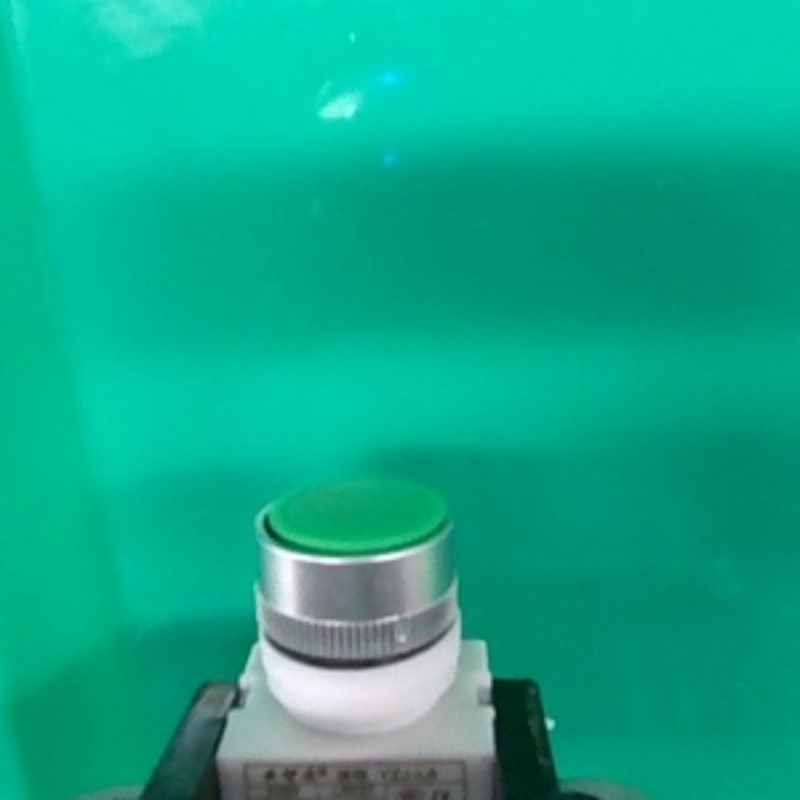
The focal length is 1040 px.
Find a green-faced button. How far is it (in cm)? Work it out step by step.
Position in the image: (377, 516)
Edge pixels: (268, 516), (446, 516)
Size in pixels = 446 − 268 = 178 px
True size ≈ 2.5 cm
Depth = focal length × true size / size in pixels = 1040 × 2.5 / 178 = 14.6 cm
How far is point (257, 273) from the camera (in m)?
0.166
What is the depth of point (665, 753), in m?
0.198
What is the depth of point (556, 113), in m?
0.158
